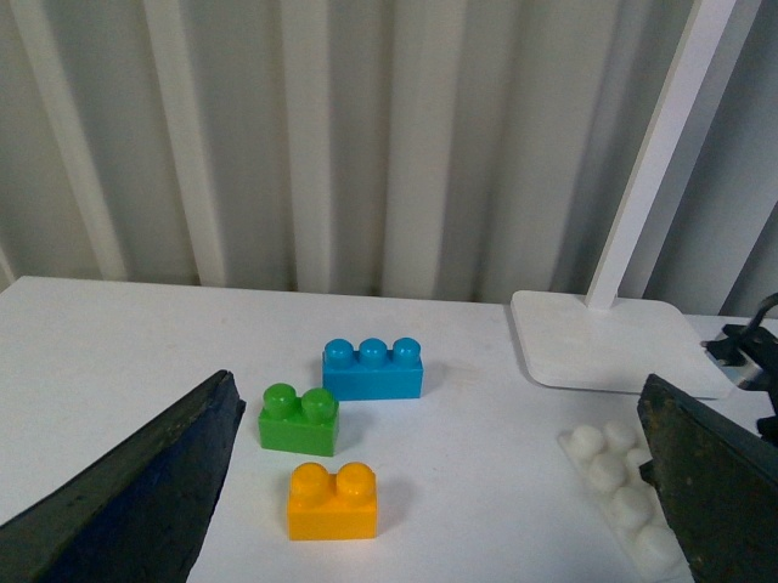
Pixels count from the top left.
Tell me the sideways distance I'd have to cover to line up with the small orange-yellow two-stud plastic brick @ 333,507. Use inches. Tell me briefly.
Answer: Something like 1.9 inches to the left.
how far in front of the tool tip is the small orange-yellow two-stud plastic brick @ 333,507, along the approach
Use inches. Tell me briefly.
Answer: 5.6 inches more.
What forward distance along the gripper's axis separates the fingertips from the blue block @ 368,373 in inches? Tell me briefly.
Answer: 11.3 inches more.
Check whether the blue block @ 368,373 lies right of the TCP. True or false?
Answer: false
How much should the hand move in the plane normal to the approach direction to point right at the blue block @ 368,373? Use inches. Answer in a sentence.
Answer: It's 1.1 inches to the left and 8.9 inches down in the gripper's frame.
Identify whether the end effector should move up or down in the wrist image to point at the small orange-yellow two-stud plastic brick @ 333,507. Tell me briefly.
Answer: Shift down.
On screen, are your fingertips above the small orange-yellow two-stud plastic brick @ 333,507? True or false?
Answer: True.
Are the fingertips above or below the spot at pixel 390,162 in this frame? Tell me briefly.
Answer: In the frame, the fingertips are below the spot at pixel 390,162.
